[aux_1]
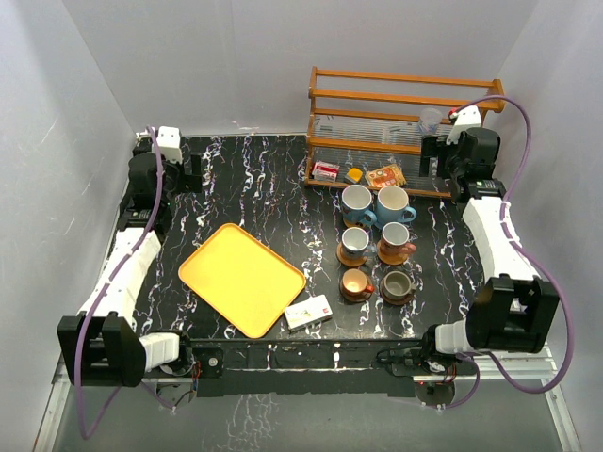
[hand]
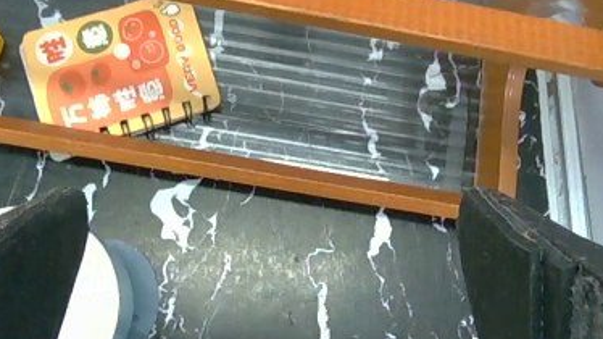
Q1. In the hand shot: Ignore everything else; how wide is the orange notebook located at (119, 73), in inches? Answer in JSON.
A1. {"value_in": 4.2}

